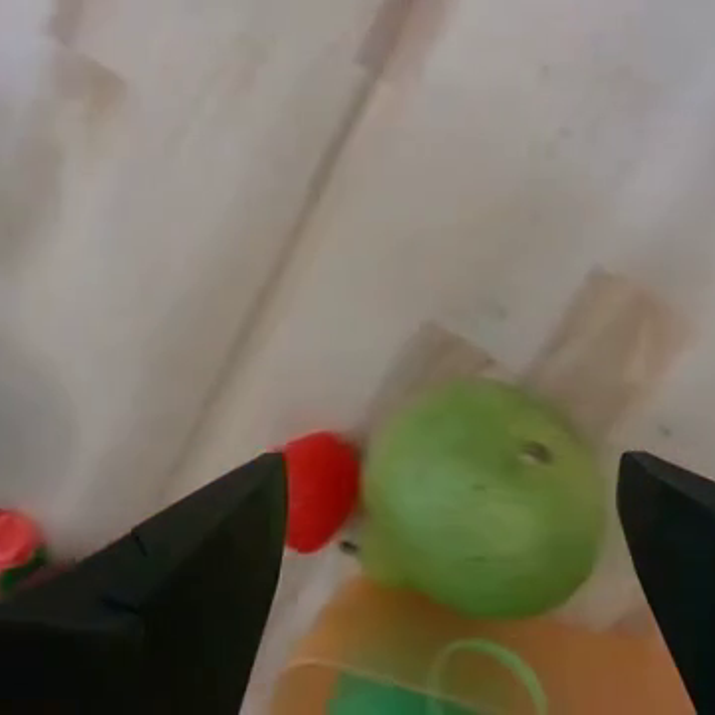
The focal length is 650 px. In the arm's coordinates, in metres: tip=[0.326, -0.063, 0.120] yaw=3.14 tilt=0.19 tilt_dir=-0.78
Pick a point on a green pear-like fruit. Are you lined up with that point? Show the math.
Green pear-like fruit: pixel (483, 485)
Spot straight below the gripper: (475, 337)
Offset right in the image ≈ 0.004 m
Offset up in the image ≈ -0.030 m
Image right, in the arm's axes = (cos(yaw), sin(yaw)) = (cos(3.14), sin(3.14)) = (-1.000, 0.002)
Image up, in the arm's axes = (-sin(yaw), cos(yaw)) = (-0.002, -1.000)
Move = offset right · image right + offset up · image up = 0.004 · (-1.000, 0.002) + (-0.030) · (-0.002, -1.000) = (-0.004, 0.030) m
Target = tip + move = (0.326, -0.063) + (-0.004, 0.030) = (0.322, -0.033) m
Length of the move = √((-0.004)² + 0.030²) = 0.030 m
Lined up (within 0.02 m)? 0.030 ≥ 0.02, so no
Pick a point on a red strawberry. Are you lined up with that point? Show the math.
Red strawberry: pixel (320, 455)
Spot straight below the gripper: (475, 337)
Offset right in the image ≈ -0.057 m
Offset up in the image ≈ -0.044 m
Image right, in the arm's axes = (cos(yaw), sin(yaw)) = (cos(3.14), sin(3.14)) = (-1.000, 0.002)
Image up, in the arm's axes = (-sin(yaw), cos(yaw)) = (-0.002, -1.000)
Move = offset right · image right + offset up · image up = -0.057 · (-1.000, 0.002) + (-0.044) · (-0.002, -1.000) = (0.057, 0.044) m
Target = tip + move = (0.326, -0.063) + (0.057, 0.044) = (0.383, -0.019) m
Length of the move = √(0.057² + 0.044²) = 0.072 m
Lined up (within 0.02 m)? 0.072 ≥ 0.02, so no
